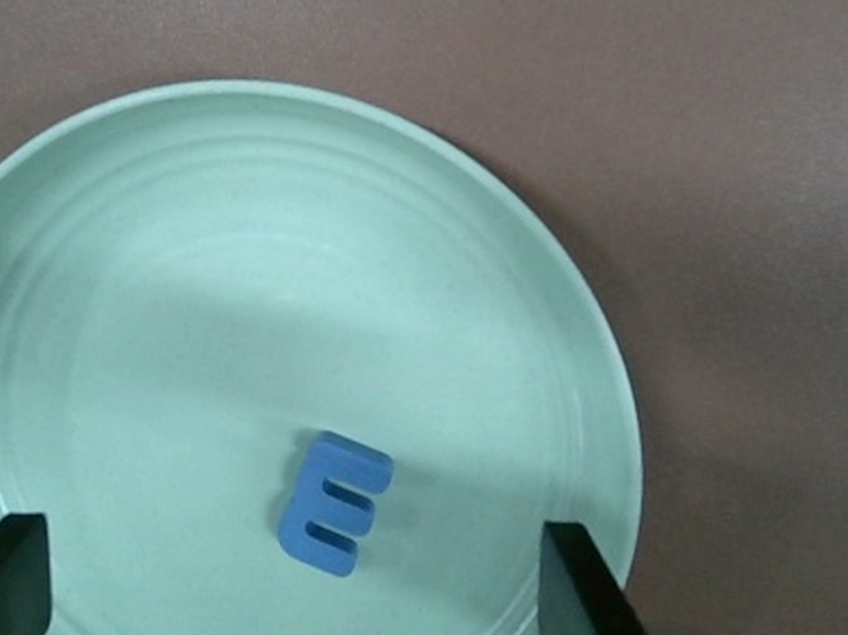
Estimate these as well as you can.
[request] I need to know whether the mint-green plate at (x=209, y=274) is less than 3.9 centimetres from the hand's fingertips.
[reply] No.
